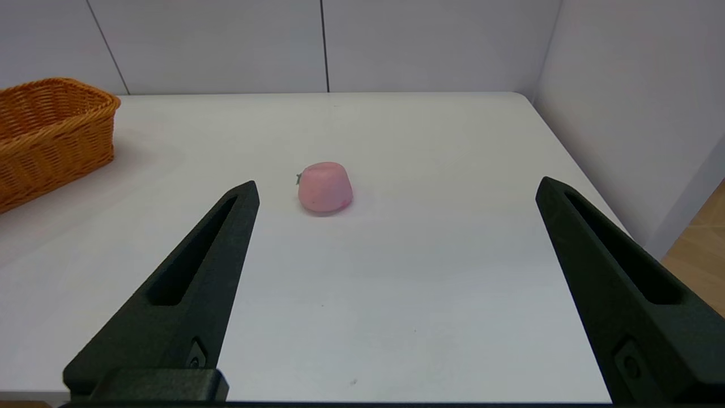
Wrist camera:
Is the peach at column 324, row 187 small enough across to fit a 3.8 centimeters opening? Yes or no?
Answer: no
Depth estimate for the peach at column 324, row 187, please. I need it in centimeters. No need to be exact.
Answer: approx. 43 centimeters
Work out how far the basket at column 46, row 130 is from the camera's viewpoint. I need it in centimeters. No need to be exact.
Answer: approx. 46 centimeters
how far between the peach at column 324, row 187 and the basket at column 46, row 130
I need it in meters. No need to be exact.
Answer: approx. 0.38 meters
